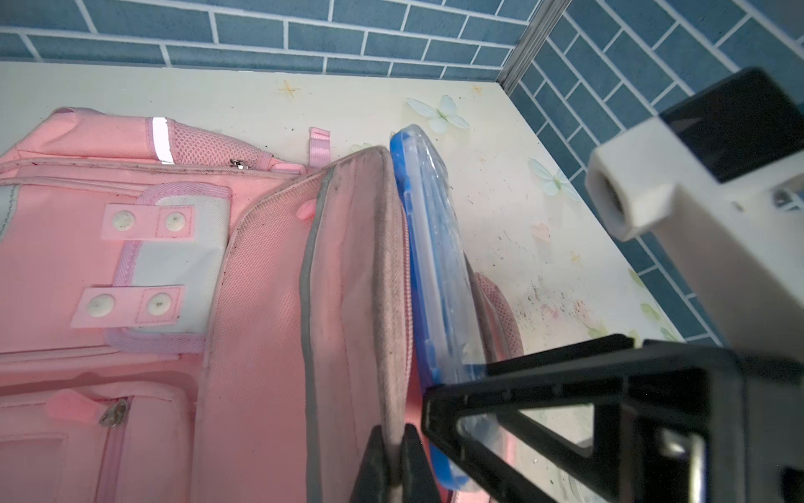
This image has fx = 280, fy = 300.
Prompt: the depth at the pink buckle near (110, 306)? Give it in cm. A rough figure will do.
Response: ~18 centimeters.

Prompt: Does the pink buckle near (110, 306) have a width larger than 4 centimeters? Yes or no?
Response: No.

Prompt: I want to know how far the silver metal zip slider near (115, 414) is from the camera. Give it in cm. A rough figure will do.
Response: ~16 centimeters.

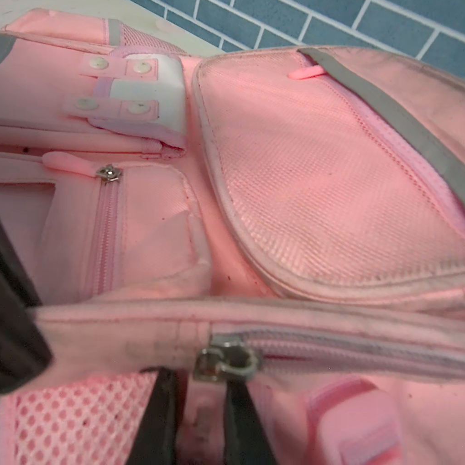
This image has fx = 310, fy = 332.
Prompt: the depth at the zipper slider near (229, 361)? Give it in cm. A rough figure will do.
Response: ~8 centimeters.

